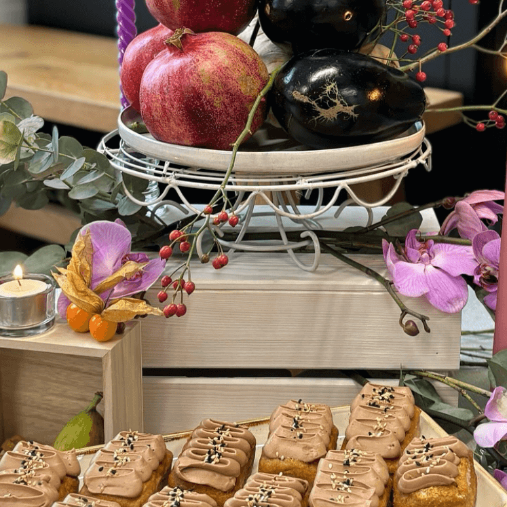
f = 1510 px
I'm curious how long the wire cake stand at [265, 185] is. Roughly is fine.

That's around 24 centimetres.

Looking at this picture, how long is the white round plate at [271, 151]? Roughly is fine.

21 centimetres, roughly.

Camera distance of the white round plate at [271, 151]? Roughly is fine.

About 111 centimetres from the camera.

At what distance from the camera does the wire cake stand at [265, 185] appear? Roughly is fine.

Roughly 108 centimetres from the viewpoint.

